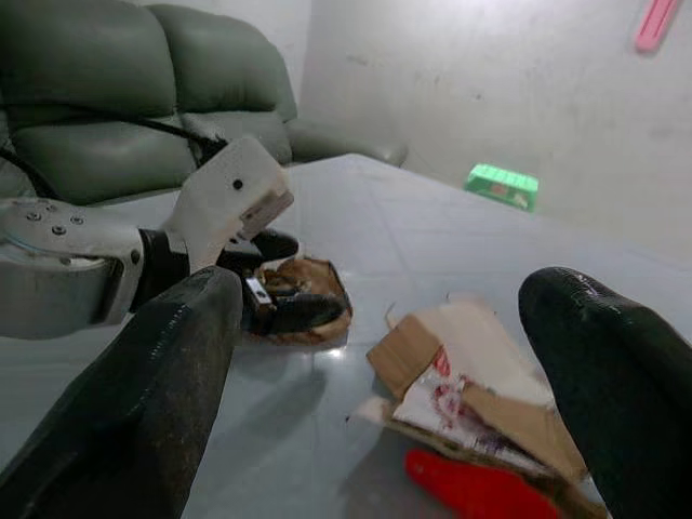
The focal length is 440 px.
From where the picture was taken, the surface at (x=136, y=243) is about 23 cm away.
The camera is separated from the surface at (x=189, y=383) by 7 cm.
Relative to the surface at (x=431, y=497), the surface at (x=280, y=349) is further back by 9 cm.
